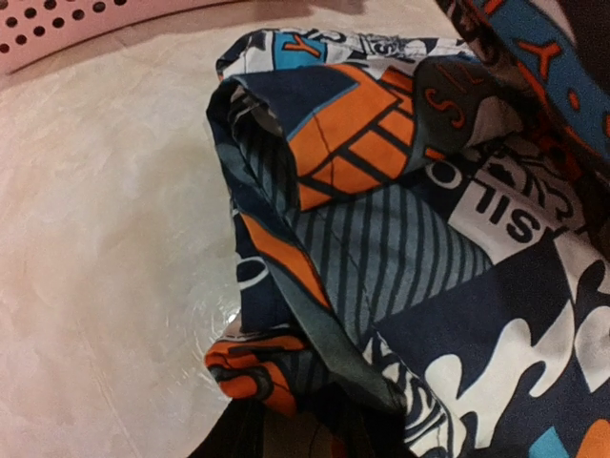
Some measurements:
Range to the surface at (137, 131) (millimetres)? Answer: 136 mm.
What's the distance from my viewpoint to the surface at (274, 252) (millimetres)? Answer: 91 mm.
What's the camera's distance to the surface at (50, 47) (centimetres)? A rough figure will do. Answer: 15 cm.
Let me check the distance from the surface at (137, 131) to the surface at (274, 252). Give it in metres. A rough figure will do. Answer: 0.10 m.
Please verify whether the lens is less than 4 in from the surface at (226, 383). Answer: Yes.
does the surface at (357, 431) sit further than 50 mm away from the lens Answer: Yes.
